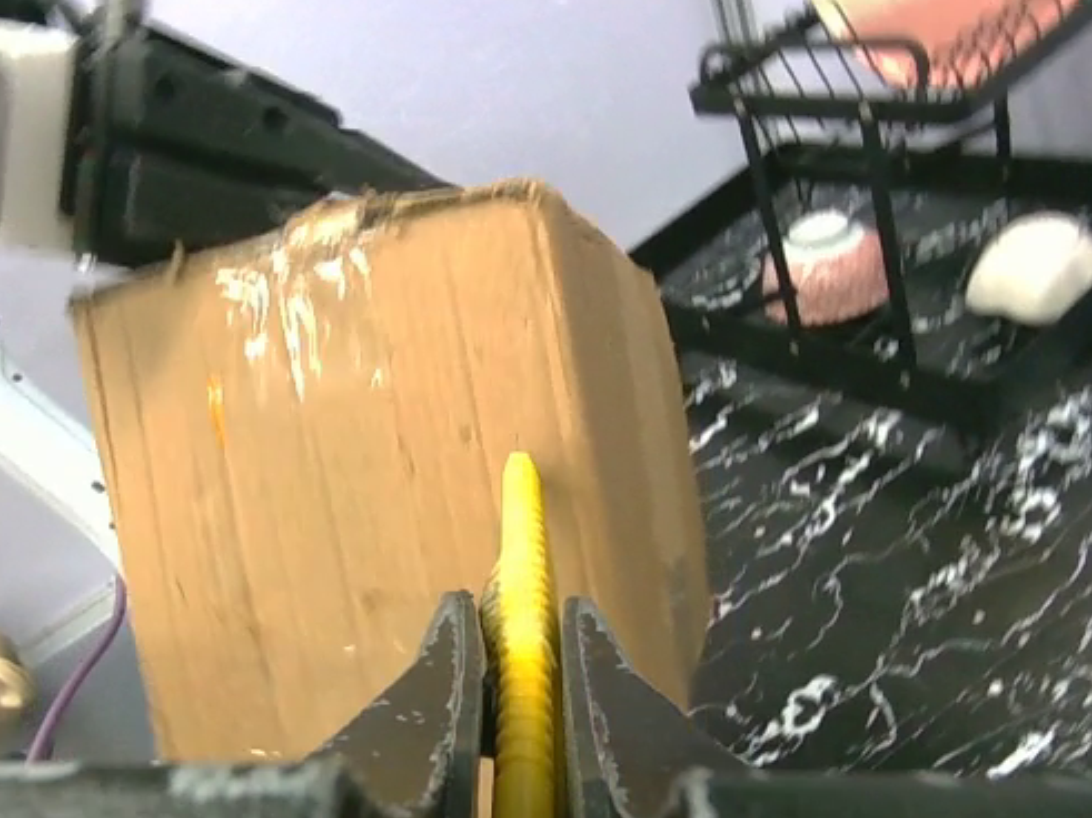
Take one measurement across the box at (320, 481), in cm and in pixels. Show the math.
Actual span ≈ 17.6 cm
Edges: (114, 515), (683, 423)
Apparent span = √((683 - 114)² + (515 - 423)²) = 576 px
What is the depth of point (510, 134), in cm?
89.9
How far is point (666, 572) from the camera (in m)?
0.253
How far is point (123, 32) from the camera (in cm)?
24.0
